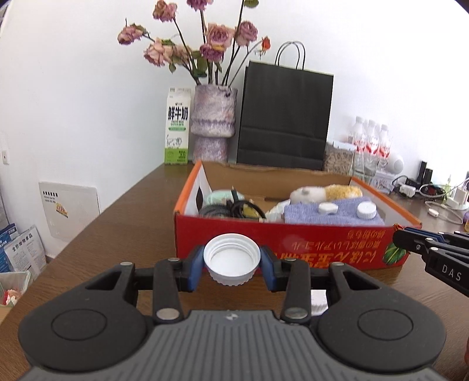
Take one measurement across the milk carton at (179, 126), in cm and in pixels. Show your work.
Real size ~ 7.0 cm
Opposite edges: (165, 125), (189, 127)
Apparent size = sqrt((189 - 165)**2 + (127 - 125)**2) = 24 px
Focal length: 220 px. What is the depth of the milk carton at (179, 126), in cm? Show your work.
Distance = focal length * real size / apparent size = 220 * 7.0 / 24 = 64.2 cm
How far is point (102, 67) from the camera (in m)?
0.618
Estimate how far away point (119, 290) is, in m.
0.068
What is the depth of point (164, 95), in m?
0.666
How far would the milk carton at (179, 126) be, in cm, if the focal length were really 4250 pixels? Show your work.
Distance = focal length * real size / apparent size = 4250 * 7.0 / 24 = 1239.6 cm
